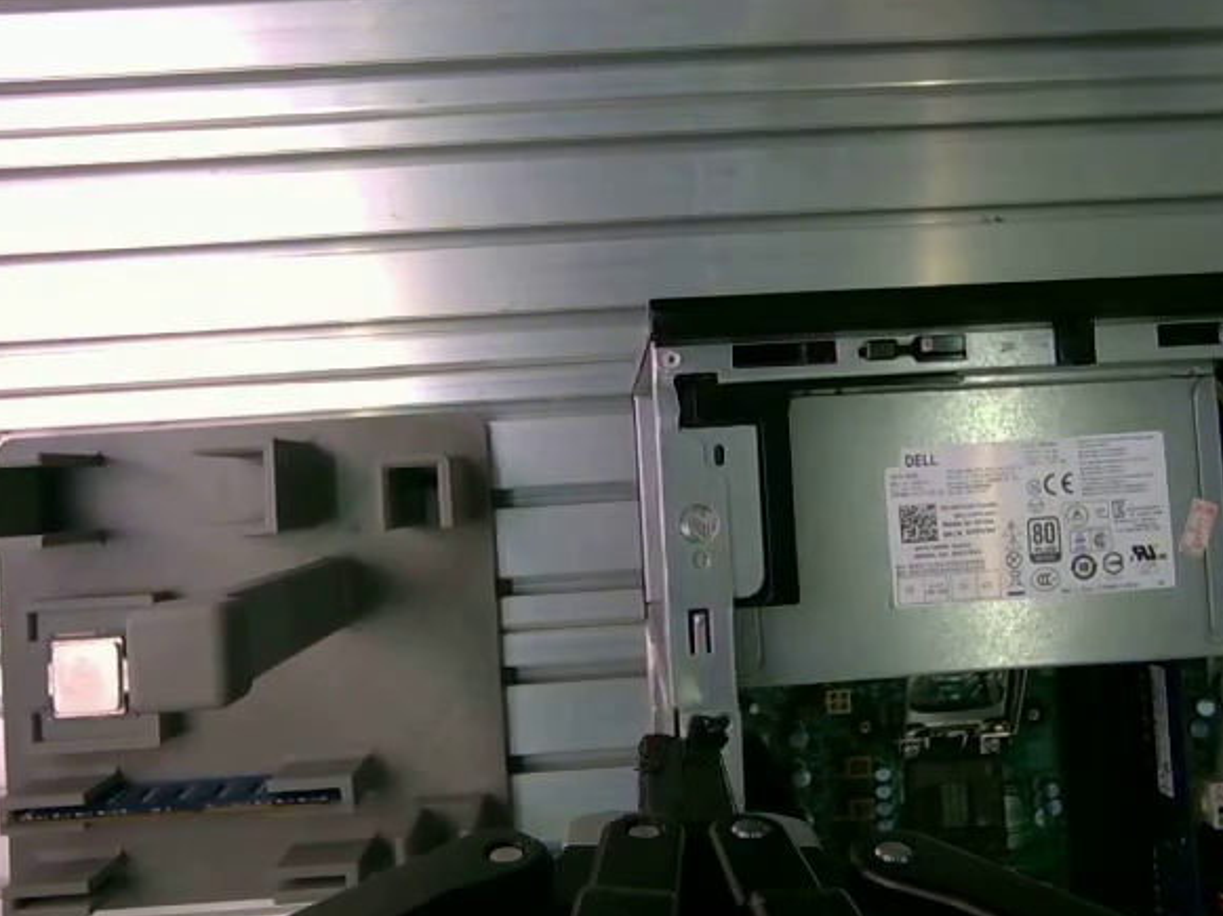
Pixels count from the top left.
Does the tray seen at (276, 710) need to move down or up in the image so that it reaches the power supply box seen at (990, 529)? Up.
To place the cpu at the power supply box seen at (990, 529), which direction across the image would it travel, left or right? Right.
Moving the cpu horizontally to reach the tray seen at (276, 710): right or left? Right.
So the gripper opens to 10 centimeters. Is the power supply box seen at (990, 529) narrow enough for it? Yes.
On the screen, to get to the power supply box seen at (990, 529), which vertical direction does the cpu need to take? Up.
